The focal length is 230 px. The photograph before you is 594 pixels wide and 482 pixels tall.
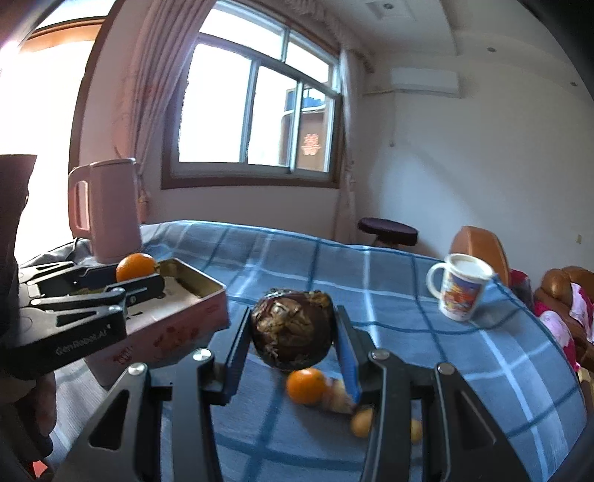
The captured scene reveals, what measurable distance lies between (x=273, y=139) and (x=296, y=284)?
167.4 centimetres

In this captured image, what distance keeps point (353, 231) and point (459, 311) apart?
2315 millimetres

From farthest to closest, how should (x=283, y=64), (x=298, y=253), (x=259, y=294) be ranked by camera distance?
(x=283, y=64), (x=298, y=253), (x=259, y=294)

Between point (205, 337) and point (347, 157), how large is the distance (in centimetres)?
246.3

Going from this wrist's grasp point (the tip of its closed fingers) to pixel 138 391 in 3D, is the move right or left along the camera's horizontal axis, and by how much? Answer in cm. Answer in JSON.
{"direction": "left", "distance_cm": 4.9}

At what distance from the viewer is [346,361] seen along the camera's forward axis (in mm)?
80

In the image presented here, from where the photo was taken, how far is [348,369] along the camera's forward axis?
7.6cm

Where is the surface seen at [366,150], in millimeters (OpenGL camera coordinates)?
(917, 1241, -2429)

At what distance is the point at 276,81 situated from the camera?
150.7cm

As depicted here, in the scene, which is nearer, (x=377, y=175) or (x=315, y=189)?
(x=315, y=189)

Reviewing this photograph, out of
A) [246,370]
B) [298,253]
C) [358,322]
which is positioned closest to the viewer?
[246,370]

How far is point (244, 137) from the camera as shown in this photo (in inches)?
57.83

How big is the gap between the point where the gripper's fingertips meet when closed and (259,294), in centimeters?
23.4

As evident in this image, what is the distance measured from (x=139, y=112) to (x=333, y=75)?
7.277ft

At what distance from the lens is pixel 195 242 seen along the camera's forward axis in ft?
1.591

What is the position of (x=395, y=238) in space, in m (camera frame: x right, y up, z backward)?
(0.974, 0.137, -1.948)

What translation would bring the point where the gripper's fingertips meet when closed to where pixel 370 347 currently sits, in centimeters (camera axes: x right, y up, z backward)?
(3.0, 0.1, 5.1)

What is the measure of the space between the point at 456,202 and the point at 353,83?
5.462 feet

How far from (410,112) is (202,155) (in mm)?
2235

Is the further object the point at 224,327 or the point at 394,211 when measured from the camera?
the point at 394,211

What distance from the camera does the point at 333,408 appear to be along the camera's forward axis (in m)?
0.160

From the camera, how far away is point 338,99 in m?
2.035

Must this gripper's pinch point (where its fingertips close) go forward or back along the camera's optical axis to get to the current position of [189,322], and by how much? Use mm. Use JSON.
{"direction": "forward", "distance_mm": 104}

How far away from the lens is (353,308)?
13.55 inches

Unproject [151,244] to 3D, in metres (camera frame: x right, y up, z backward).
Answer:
(-0.350, 0.024, -0.498)

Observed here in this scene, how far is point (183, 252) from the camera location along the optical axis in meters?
0.467

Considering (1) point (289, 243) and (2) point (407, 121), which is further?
(2) point (407, 121)
